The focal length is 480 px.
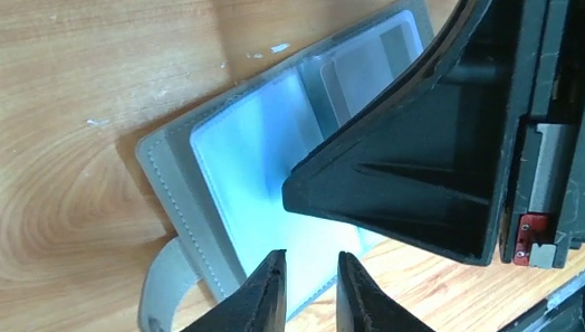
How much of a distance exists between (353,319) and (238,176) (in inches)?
4.50

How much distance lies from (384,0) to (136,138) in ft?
0.432

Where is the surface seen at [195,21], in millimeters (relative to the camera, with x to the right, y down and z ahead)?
(-36, -54, 188)

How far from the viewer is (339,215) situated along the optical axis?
18.2 cm

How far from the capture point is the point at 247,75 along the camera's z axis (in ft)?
0.659

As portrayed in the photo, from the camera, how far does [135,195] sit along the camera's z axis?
18.3 cm

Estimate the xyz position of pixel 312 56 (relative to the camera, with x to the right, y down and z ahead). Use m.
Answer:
(0.008, -0.046, 0.207)

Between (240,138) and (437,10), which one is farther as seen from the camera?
(437,10)

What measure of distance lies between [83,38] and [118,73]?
0.015 metres

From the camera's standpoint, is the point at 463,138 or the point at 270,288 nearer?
the point at 270,288

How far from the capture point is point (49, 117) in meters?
0.166

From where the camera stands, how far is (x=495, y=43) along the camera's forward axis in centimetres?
13.5

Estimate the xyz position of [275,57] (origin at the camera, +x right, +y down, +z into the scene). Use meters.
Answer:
(-0.007, -0.045, 0.206)

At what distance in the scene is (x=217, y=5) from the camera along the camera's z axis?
0.191 m

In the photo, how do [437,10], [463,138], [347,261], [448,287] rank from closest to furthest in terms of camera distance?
[347,261] < [463,138] < [437,10] < [448,287]

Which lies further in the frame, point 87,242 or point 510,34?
point 87,242

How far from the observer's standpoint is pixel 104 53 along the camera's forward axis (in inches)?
6.79

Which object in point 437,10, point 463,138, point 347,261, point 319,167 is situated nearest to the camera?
point 347,261

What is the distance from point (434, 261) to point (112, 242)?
18.1 cm

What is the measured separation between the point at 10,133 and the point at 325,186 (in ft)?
0.349

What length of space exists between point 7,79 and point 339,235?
0.490 ft

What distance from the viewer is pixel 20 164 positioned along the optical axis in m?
0.163

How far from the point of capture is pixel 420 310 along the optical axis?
275 mm
